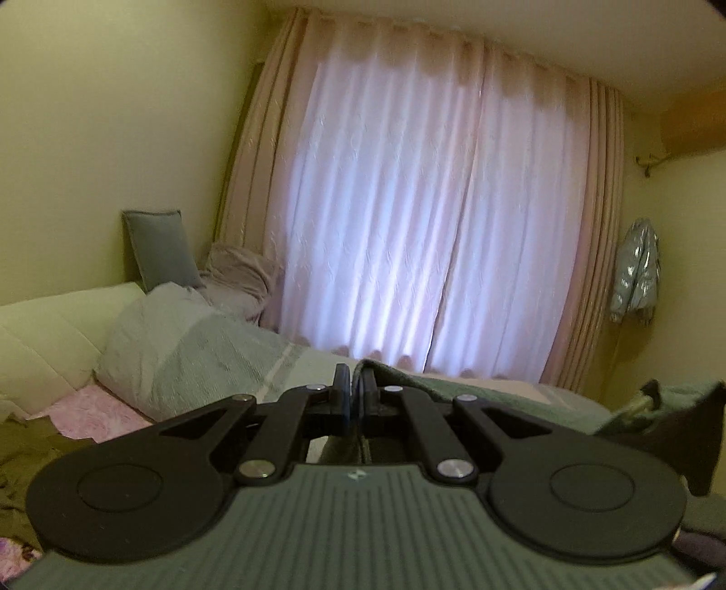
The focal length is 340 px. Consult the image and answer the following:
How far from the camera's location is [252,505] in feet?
0.159

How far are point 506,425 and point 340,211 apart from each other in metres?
1.683

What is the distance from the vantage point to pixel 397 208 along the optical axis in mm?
1666

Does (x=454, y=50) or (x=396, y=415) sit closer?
(x=396, y=415)

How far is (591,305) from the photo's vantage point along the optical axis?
1654mm

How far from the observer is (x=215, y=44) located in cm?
117.1

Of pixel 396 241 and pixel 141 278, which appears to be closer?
pixel 141 278

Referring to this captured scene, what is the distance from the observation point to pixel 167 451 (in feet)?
0.193

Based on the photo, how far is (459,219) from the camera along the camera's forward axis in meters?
1.645

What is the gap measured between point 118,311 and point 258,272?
0.893 metres

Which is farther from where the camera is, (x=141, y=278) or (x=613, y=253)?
(x=613, y=253)

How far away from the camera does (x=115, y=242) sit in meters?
1.054

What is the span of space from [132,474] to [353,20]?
2.141 m

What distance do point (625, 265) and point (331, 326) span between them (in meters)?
1.797

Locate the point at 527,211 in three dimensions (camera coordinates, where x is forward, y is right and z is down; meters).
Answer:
(1.607, 0.918, -0.435)

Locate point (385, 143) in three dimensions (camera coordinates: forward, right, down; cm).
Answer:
(160.1, 14.6, -76.0)

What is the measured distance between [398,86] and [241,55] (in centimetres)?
86.3

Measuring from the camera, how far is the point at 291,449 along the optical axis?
6.8 centimetres

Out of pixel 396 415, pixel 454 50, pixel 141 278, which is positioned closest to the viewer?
pixel 396 415

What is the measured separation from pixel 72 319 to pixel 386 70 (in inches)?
71.54

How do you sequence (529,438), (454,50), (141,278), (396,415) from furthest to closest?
(454,50), (141,278), (396,415), (529,438)

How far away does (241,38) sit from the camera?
4.328 ft

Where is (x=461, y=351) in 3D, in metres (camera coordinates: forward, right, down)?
(1.747, 0.567, 0.323)
